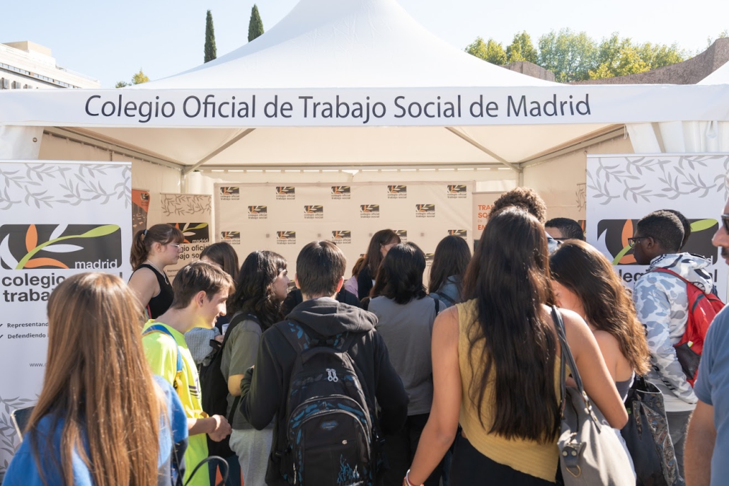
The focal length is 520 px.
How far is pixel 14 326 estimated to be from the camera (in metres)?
3.03

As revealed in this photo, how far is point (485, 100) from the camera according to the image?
126 inches

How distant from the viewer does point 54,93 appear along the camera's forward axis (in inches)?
121

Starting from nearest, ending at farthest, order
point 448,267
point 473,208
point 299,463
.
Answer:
1. point 299,463
2. point 448,267
3. point 473,208

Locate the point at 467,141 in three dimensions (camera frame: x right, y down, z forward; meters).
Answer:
(1.12, -1.11, 5.69)

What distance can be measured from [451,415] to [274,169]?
5.71 m

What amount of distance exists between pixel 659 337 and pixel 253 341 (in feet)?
5.49

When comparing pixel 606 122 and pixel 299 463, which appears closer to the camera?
pixel 299 463

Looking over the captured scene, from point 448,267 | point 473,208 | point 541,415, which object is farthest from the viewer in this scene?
point 473,208

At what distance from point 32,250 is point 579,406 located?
119 inches

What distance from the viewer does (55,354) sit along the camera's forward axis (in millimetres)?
1052

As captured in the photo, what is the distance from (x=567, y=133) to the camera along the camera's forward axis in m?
4.73

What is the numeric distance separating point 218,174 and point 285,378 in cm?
550

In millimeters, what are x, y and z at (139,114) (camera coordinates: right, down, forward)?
(-1356, -777, 3145)

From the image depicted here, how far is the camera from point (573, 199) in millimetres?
5023

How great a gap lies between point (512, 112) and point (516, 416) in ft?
7.52

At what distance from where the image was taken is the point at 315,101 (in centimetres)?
319

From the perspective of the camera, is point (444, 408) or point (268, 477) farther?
point (268, 477)

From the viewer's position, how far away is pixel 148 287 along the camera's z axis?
9.90ft

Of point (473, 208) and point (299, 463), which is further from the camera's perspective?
point (473, 208)

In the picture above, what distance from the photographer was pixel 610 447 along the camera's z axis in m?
1.30

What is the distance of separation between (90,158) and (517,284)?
394 centimetres

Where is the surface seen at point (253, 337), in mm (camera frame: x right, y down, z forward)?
(-459, 390, 2158)
